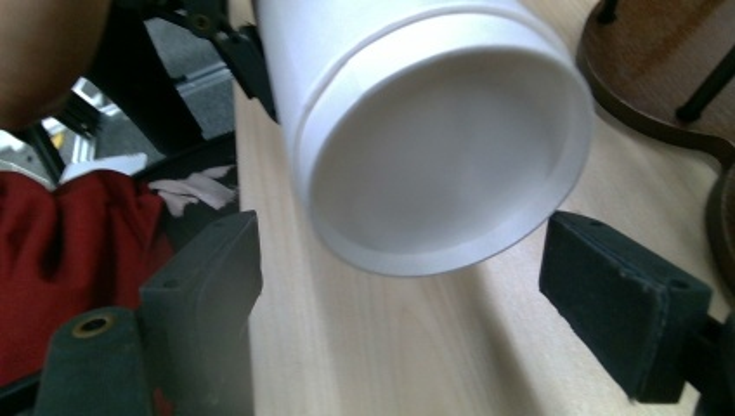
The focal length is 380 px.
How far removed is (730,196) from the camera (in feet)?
0.448

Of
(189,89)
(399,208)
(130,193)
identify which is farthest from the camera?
(189,89)

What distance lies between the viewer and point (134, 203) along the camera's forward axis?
0.985ft

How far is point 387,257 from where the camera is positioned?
93 mm

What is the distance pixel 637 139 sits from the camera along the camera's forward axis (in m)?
0.165

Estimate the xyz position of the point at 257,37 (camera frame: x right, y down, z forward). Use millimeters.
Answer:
(-36, -57, 124)

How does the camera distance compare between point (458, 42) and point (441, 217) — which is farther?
point (441, 217)

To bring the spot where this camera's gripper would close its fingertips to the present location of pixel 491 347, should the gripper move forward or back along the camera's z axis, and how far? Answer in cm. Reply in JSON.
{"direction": "forward", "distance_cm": 3.1}

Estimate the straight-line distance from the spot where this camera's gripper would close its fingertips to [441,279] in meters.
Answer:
0.056

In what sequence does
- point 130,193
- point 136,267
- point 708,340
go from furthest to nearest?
point 130,193, point 136,267, point 708,340

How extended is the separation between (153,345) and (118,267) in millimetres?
232

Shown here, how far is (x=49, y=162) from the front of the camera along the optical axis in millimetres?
1207

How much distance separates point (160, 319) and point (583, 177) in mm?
167

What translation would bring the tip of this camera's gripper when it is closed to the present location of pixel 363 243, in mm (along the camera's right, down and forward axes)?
(-10, 0, -24)

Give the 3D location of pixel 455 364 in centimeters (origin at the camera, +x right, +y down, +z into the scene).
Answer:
(3.4, 6.0, 14.3)

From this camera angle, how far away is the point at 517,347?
0.141 metres

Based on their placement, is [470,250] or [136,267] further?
[136,267]

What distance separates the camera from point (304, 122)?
0.236 ft

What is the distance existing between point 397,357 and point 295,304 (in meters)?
0.051

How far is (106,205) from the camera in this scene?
285 mm

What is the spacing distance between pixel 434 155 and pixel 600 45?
15.4cm

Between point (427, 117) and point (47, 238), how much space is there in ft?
0.884

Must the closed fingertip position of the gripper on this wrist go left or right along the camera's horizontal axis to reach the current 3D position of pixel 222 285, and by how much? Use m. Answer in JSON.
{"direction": "left", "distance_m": 0.037}

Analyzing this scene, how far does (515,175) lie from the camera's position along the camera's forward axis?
0.287 feet

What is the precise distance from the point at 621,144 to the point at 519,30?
13.3 cm

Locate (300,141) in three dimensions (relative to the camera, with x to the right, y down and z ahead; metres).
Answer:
(-0.013, -0.013, 0.073)

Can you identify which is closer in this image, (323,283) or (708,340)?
(708,340)
